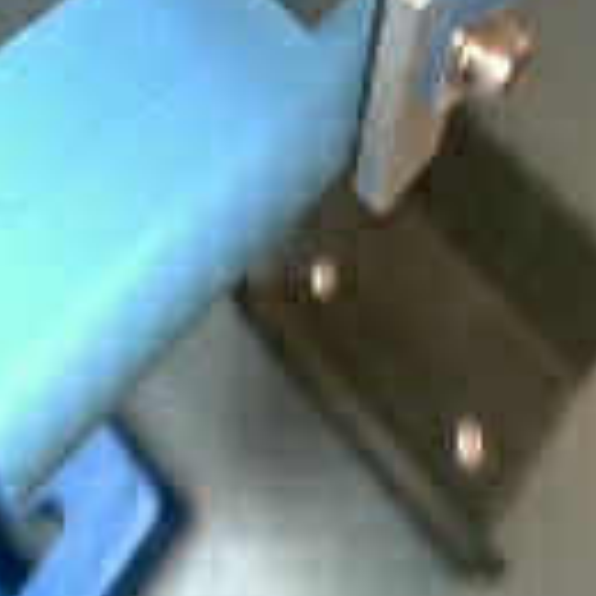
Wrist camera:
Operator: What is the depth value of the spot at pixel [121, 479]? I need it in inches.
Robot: roughly 10.1in
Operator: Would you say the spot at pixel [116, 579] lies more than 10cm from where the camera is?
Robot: yes
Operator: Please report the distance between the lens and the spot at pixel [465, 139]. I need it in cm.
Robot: roughly 29.3cm
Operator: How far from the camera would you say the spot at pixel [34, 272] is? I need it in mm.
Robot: roughly 108mm
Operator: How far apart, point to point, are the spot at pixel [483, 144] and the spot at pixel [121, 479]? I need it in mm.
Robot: roughly 169mm
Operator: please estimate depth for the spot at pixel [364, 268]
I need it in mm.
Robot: roughly 312mm
